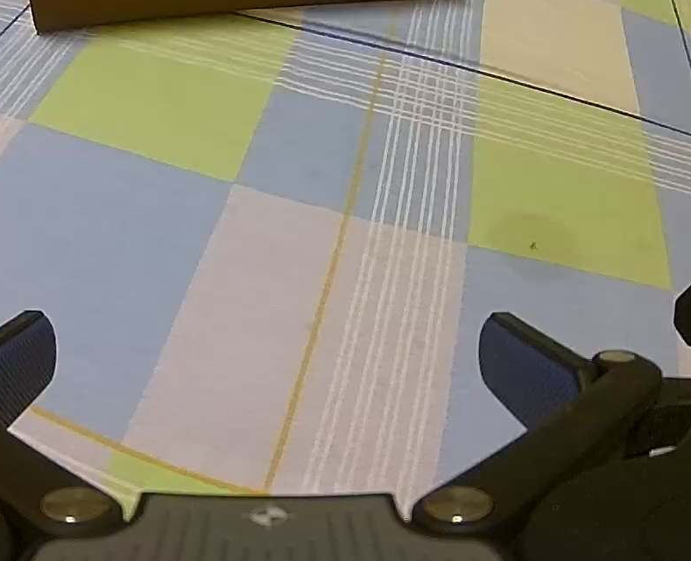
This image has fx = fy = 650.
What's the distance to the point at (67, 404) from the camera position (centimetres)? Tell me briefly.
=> 29.3 centimeters or so.
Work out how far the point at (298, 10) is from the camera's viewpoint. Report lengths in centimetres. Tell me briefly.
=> 49.5 centimeters or so.
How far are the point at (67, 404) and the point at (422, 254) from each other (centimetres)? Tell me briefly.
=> Somewhere around 21.3 centimeters.
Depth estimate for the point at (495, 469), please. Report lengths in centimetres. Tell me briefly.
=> Roughly 7.4 centimeters.
